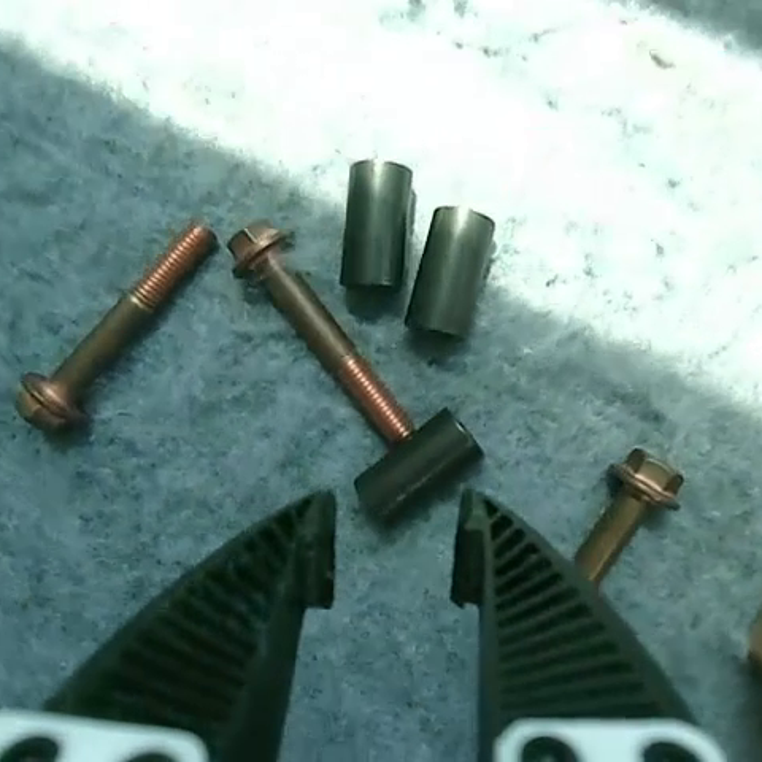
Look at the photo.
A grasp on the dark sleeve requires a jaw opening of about 18 mm.
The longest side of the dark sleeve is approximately 36 mm.
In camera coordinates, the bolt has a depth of 202 mm.
